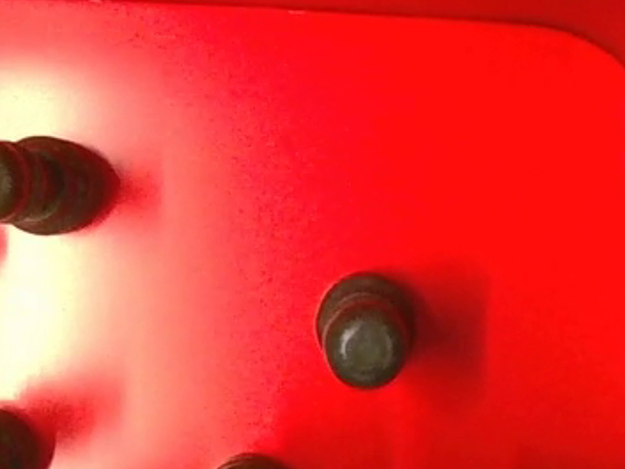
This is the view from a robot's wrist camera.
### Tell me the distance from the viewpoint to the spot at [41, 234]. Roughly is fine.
12 cm

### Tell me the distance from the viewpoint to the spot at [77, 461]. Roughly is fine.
12 cm

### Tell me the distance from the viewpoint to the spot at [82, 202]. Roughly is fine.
12 cm

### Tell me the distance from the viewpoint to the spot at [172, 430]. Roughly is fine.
12 cm

